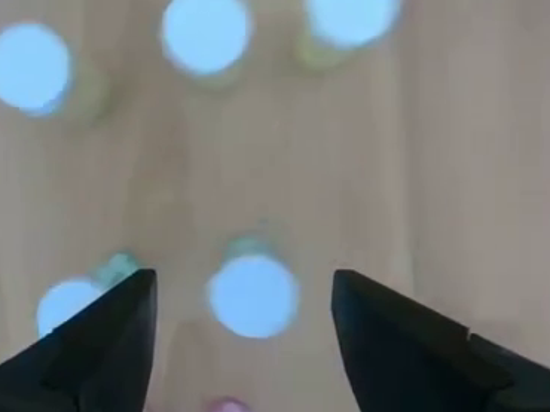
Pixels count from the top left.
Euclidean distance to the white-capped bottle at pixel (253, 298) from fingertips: 4.0 cm
